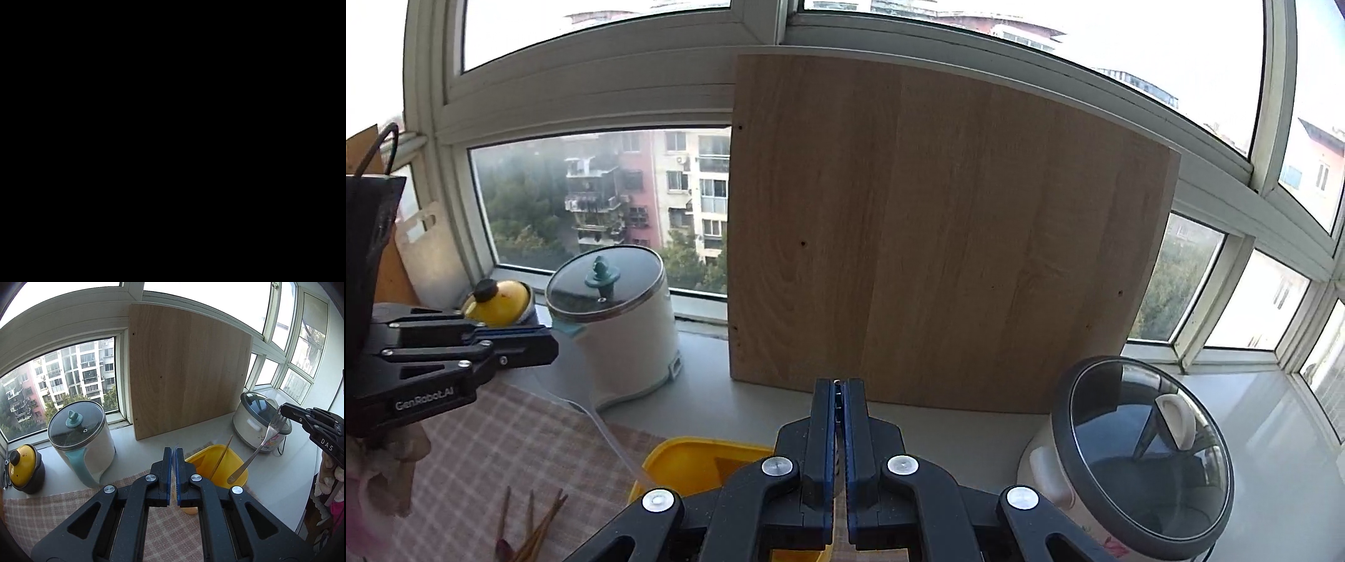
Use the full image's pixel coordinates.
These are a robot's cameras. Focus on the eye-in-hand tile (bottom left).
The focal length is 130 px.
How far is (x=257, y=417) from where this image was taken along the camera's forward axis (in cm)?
39.1

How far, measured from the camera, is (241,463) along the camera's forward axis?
0.820 feet

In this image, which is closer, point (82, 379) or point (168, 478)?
point (168, 478)

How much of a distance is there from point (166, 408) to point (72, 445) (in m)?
0.300

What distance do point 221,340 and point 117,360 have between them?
358 mm

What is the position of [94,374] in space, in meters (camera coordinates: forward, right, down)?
(0.365, -0.257, -0.142)

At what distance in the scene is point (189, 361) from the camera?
1.235 feet

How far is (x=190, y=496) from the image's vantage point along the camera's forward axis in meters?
0.064

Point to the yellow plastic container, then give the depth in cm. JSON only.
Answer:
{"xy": [234, 465], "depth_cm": 26.7}

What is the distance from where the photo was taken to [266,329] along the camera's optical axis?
1.907 ft

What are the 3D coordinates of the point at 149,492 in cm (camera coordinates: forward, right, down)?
(6.7, -1.3, 4.3)

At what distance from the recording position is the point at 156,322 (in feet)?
0.880

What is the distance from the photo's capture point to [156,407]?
0.407 m

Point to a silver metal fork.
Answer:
(256,452)

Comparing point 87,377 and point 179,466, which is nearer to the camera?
point 179,466

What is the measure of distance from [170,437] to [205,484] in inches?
15.88

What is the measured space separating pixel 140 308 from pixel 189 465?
0.338m

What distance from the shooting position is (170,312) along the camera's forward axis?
0.876 ft

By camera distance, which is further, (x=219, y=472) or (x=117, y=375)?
(x=117, y=375)
